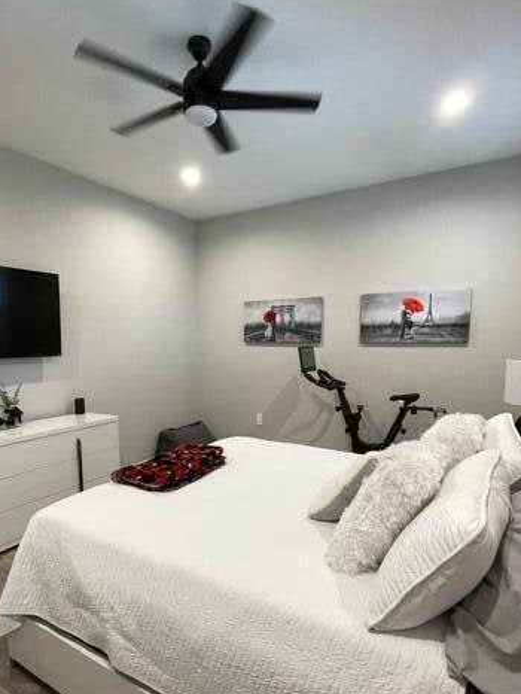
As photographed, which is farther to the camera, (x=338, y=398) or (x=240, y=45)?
(x=338, y=398)

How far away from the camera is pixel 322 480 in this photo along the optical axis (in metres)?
2.07

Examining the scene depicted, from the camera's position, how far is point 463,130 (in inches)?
120

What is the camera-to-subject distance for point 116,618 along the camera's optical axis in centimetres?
122

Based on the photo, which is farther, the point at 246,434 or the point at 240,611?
the point at 246,434

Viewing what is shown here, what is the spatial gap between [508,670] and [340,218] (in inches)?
149

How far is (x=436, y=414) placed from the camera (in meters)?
3.66

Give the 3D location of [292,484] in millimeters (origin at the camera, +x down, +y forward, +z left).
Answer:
(683, 1985, -152)

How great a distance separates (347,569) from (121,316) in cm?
328

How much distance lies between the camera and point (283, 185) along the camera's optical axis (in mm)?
3928

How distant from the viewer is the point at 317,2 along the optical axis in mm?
1932

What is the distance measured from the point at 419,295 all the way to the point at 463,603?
10.1 ft

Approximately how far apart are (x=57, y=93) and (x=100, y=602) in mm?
2636

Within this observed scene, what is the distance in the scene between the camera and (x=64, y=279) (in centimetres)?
339

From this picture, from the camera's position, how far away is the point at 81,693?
4.28 feet

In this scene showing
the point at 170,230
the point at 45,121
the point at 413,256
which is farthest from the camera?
the point at 170,230

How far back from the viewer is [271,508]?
5.58 feet

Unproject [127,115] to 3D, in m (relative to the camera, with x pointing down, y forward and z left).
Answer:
(-1.42, 2.68, 0.84)

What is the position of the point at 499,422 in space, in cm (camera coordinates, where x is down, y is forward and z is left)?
(35, 193, -107)

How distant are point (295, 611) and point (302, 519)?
0.57 meters

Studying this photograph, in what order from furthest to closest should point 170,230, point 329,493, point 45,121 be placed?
1. point 170,230
2. point 45,121
3. point 329,493

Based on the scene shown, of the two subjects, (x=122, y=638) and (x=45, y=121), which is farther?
(x=45, y=121)

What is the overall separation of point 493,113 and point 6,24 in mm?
2740
